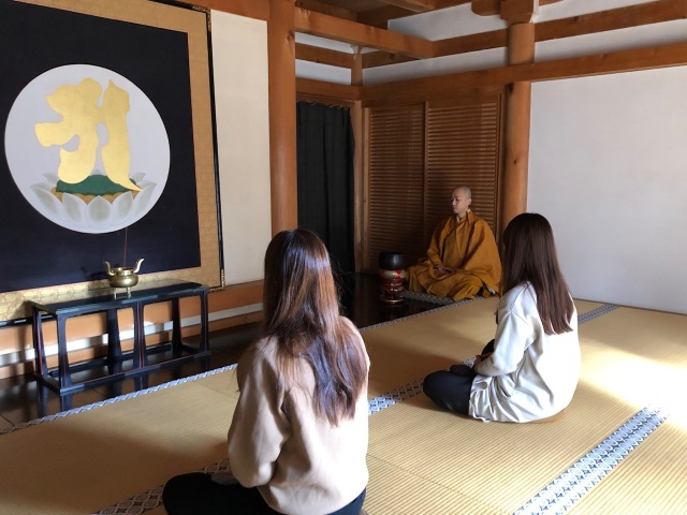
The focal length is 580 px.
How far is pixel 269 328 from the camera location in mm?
1331

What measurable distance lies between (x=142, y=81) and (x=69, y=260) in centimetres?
121

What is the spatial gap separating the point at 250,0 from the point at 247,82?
22.2 inches

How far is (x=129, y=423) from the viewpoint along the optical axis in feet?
8.29

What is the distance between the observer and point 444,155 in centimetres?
580

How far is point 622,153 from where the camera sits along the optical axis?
4.66 m

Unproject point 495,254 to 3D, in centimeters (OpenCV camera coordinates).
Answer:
(135, -2, 518)

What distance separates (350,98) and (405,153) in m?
0.87

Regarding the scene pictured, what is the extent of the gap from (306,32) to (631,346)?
10.9 feet

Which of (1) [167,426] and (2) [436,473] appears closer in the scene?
(2) [436,473]

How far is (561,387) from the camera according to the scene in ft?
7.65

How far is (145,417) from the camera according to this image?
2578 millimetres

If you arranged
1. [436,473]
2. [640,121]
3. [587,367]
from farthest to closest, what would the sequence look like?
[640,121], [587,367], [436,473]

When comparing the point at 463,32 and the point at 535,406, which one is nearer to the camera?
the point at 535,406

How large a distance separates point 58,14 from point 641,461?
363cm

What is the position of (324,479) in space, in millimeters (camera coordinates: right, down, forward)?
(-43, 510, 1338)

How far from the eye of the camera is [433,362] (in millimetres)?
3271

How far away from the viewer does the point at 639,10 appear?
4445 millimetres

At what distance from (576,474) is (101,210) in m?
2.92

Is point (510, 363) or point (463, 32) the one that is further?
point (463, 32)

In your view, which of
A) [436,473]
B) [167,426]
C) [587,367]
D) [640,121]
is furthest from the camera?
[640,121]

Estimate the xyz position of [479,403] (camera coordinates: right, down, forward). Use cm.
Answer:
(57, 61, 243)

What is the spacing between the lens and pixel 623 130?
15.2ft
